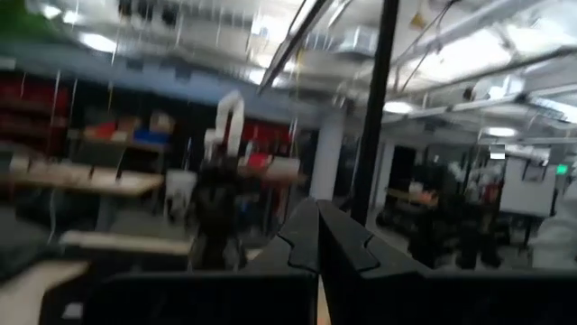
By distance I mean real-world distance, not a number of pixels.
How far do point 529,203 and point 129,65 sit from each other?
19.312ft

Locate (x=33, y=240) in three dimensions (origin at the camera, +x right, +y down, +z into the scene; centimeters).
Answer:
(-216.3, 63.4, 243.4)

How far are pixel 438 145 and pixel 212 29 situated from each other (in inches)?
152.12

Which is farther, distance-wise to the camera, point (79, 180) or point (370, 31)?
point (370, 31)

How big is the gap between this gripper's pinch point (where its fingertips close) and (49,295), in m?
0.612

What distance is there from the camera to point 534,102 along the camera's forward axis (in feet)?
13.531

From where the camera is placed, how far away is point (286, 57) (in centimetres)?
387.7

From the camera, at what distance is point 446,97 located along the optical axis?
459.0cm

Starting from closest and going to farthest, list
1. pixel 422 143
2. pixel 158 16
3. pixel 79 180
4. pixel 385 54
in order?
pixel 385 54 < pixel 79 180 < pixel 158 16 < pixel 422 143

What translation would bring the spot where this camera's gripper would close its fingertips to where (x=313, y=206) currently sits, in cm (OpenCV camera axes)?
(-0.3, -0.5, -1.3)

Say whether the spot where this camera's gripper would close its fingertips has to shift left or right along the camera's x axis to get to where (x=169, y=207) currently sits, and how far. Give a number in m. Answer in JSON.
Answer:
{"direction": "left", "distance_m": 0.244}

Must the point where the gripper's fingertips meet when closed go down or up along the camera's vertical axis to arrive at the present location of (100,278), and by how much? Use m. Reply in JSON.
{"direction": "down", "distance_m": 0.194}

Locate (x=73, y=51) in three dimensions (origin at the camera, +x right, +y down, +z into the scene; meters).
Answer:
(-2.853, -1.488, 3.795)

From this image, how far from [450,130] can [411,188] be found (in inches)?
45.26

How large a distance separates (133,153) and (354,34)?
10.306ft

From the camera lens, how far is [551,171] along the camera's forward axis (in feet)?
13.174

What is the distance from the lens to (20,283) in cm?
53.4

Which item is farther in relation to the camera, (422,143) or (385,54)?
(422,143)

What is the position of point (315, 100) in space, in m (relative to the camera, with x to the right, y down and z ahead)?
(0.426, -1.076, 4.875)

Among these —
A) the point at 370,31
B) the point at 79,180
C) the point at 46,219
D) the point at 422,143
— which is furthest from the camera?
the point at 422,143

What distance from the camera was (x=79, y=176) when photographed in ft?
6.931

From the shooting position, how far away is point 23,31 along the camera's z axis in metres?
3.601

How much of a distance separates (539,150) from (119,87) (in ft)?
19.546

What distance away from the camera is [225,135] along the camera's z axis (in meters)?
2.475

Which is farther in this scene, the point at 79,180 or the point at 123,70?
the point at 123,70

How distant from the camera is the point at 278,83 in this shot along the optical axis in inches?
184.83

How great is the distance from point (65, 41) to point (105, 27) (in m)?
0.542
